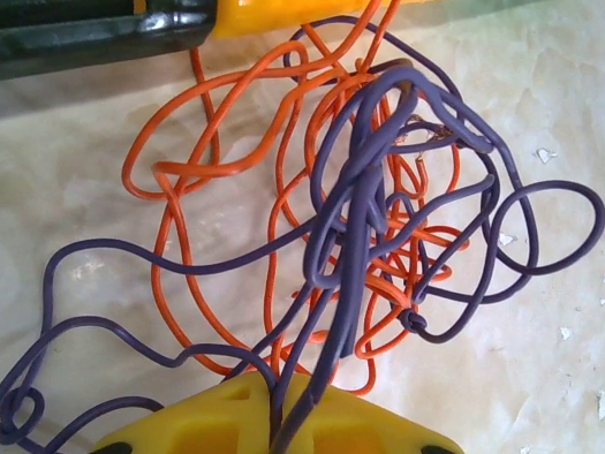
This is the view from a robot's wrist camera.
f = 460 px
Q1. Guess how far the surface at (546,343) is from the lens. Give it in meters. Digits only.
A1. 0.19

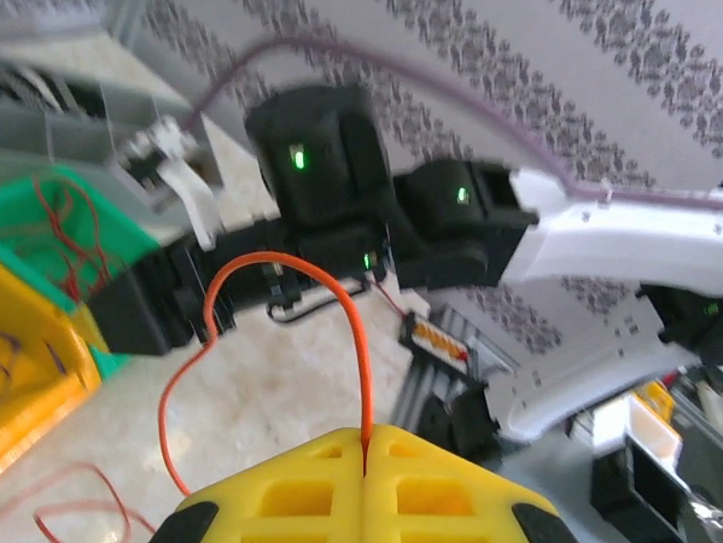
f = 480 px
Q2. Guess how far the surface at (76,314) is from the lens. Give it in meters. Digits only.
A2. 0.28

